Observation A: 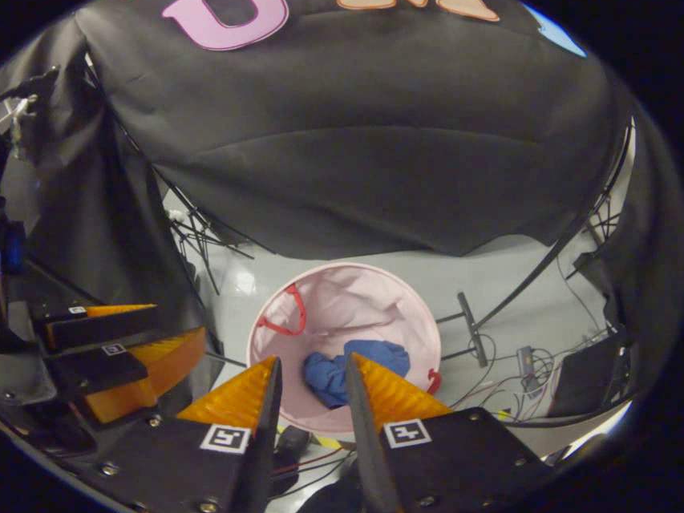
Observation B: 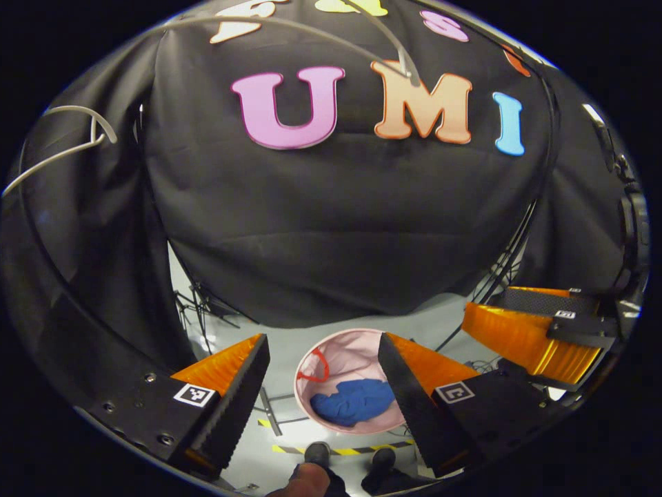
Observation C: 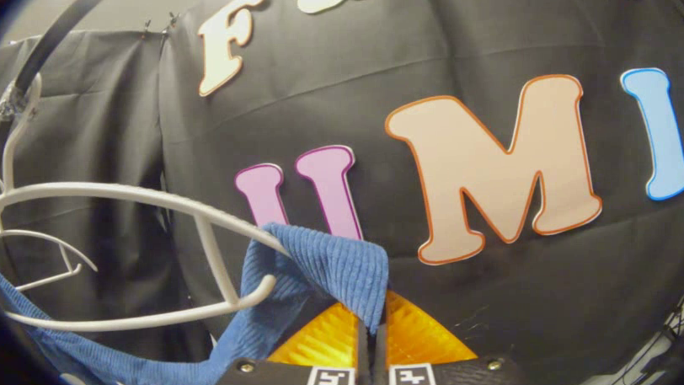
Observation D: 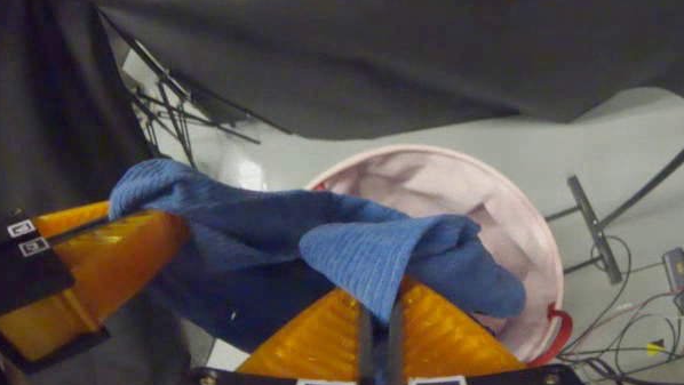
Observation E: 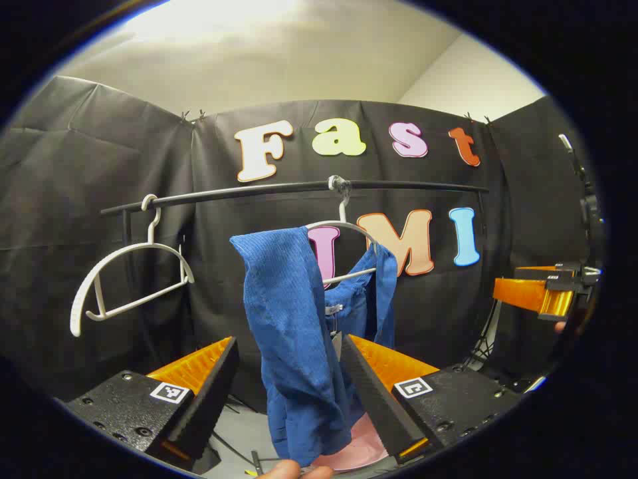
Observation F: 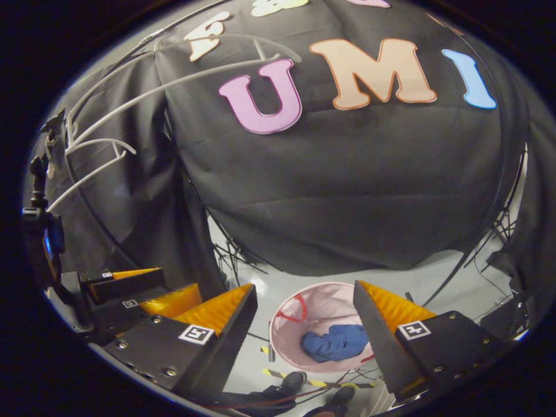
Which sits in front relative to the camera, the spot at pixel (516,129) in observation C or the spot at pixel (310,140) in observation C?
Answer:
The spot at pixel (516,129) in observation C is closest.
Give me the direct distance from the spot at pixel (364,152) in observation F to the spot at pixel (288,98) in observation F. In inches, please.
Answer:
Estimated: 12.6 inches.
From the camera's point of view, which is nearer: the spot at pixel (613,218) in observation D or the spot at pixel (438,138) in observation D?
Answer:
I'd say the spot at pixel (613,218) in observation D.
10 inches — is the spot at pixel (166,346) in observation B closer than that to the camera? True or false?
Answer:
false
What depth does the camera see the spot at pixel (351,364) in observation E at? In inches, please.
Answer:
It's about 4.5 inches away.
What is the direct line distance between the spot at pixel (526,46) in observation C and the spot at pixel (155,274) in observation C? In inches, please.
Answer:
Somewhere around 42.1 inches.
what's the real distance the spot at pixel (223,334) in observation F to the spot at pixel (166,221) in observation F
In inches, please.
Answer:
Around 30.0 inches, point to point.
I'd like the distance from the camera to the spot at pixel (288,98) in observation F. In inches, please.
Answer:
19.8 inches or so.
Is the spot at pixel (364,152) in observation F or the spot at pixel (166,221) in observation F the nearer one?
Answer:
the spot at pixel (364,152) in observation F
